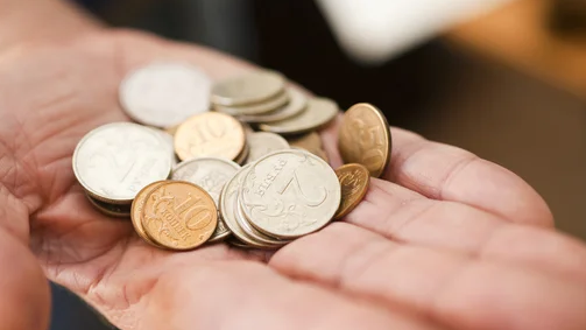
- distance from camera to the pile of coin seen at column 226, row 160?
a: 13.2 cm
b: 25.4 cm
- b
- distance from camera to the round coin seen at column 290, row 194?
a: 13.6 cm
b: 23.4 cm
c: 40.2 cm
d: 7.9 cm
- b
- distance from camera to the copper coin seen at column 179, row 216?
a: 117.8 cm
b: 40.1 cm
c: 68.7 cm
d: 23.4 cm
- d
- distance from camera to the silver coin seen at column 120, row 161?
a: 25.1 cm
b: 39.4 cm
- a
